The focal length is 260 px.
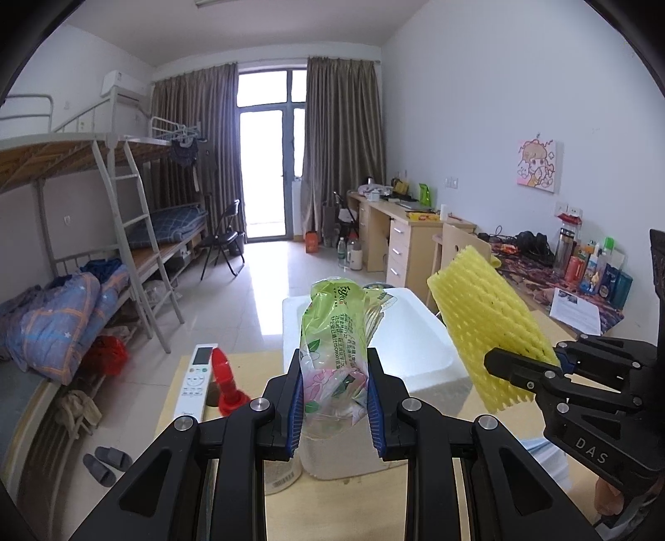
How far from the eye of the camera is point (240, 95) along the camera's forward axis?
2.652 m

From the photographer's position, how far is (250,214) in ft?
11.406

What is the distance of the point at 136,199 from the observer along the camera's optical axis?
99.24 inches

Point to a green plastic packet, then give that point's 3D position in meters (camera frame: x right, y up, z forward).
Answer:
(338, 346), at (0.002, -0.023, 0.106)

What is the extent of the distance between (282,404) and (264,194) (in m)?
3.734

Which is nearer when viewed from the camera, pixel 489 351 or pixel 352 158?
pixel 489 351

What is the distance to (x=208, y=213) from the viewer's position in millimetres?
3066

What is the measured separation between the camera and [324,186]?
10.614 feet

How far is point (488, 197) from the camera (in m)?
1.456

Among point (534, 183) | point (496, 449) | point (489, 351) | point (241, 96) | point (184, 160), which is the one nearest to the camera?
point (496, 449)

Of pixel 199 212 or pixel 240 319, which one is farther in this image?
pixel 199 212

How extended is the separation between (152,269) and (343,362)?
206.4 centimetres

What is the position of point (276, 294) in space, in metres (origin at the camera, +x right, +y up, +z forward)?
(-0.505, -0.042, 2.232)

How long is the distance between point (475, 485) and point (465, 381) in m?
0.170

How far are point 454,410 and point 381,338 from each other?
155 millimetres

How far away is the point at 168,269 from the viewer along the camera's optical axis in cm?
239.9

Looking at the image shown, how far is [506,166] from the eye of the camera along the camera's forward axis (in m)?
1.212

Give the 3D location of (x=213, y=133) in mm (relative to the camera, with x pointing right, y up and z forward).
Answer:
(-1592, 2079, 2662)
